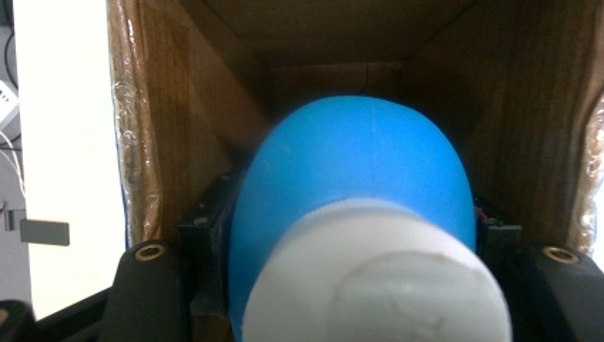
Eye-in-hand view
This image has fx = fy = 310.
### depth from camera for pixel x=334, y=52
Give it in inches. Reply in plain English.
I'd say 7.0 in.

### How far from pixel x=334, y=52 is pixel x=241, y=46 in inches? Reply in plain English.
About 2.3 in.

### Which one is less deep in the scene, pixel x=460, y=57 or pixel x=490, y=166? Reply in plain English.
Should be pixel x=490, y=166.

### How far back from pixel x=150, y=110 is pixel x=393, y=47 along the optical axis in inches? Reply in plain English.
4.1 in more distance.

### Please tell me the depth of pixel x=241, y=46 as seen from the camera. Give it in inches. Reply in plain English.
Around 5.6 in.

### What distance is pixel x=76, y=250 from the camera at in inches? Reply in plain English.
Depth: 10.8 in.

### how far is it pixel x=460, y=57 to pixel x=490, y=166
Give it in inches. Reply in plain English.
Roughly 2.0 in in a straight line.

